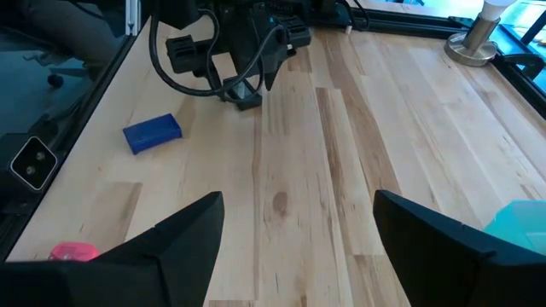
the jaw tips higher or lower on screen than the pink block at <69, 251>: Higher.
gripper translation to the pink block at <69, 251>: Left: 7.1 inches, down: 3.8 inches, forward: 3.2 inches.
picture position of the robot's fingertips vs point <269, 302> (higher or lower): Higher.
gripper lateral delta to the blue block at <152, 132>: Left: 6.6 inches.
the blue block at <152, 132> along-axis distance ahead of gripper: 9.1 inches.
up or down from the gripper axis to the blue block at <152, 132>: Down.
